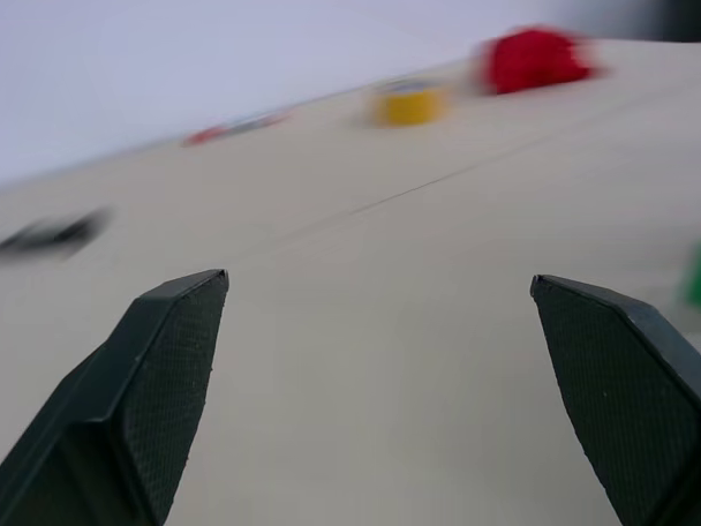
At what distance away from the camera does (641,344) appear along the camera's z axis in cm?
6.8

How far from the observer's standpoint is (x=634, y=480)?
69 millimetres

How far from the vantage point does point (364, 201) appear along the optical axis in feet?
1.413

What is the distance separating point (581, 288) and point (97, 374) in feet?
0.275

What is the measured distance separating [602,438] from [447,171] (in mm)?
406

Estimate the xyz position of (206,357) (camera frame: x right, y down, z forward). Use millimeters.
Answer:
(-28, 19, 90)

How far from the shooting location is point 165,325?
0.070 meters

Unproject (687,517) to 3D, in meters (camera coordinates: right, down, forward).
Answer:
(0.045, 0.034, 0.061)

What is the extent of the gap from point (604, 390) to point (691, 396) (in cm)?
1.7

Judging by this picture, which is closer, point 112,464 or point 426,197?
point 112,464

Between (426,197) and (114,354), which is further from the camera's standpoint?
(426,197)

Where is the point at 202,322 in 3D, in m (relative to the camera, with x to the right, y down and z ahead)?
(-0.028, 0.011, 0.087)

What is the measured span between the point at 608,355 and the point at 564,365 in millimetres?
16

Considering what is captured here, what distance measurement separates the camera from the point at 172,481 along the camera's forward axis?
0.237ft

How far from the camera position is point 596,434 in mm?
78

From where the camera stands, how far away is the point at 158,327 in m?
0.068

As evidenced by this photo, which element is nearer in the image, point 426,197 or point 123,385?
point 123,385

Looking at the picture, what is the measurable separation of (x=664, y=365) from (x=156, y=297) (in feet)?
0.259

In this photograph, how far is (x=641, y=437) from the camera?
6.7cm

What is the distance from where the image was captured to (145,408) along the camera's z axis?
0.063 metres
